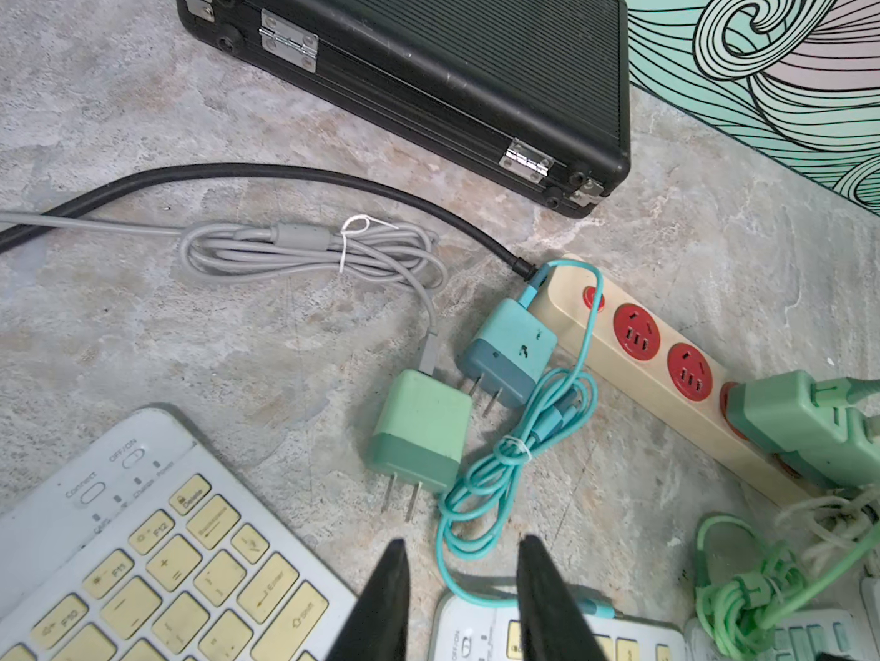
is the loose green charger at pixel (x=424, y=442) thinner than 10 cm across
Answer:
Yes
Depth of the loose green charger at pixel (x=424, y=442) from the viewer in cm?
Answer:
19.7 cm
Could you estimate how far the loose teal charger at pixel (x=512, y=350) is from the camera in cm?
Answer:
23.5 cm
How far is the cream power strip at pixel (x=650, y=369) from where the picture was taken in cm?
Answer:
27.0 cm
